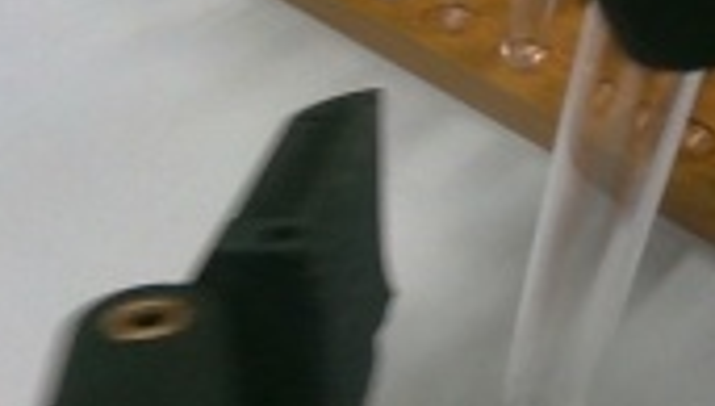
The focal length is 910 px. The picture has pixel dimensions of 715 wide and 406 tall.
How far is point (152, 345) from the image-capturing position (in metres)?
0.073

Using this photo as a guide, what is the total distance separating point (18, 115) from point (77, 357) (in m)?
0.251

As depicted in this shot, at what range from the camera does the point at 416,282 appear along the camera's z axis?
244 mm

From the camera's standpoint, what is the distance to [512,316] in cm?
23.3

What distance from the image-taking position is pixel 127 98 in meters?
0.306

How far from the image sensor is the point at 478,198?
0.863 ft

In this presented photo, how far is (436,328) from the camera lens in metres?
0.233

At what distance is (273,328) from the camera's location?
0.082 m

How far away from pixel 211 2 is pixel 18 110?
80 mm

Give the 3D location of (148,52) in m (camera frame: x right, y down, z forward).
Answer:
(-0.071, -0.053, 0.324)

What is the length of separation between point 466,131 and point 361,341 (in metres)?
0.195

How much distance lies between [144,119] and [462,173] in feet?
0.341

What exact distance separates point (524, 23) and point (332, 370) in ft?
0.709

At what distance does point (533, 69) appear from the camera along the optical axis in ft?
0.917

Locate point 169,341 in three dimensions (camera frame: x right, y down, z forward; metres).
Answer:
(-0.014, 0.010, 0.073)

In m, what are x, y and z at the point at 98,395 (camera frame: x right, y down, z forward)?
(-0.018, 0.013, 0.068)

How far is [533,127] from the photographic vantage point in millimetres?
273

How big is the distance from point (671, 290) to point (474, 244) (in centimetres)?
5.4
